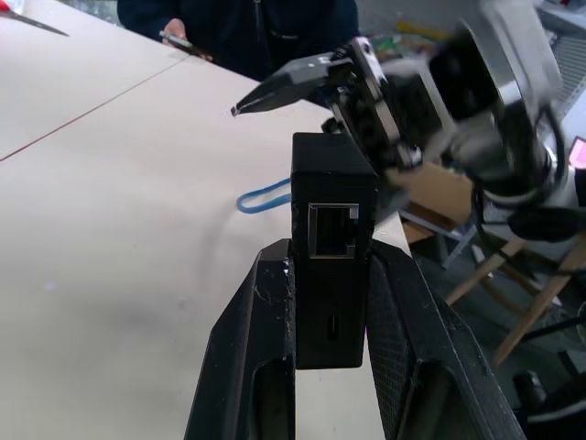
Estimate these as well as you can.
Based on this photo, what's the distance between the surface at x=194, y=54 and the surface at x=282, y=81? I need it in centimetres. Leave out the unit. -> 68.2
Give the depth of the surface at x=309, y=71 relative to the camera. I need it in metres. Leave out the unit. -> 0.161
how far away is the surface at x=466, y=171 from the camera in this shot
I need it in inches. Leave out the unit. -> 9.7
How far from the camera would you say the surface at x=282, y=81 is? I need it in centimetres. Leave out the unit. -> 15.5
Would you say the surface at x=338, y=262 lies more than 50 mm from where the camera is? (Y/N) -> Y.
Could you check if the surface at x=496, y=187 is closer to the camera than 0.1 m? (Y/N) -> N.
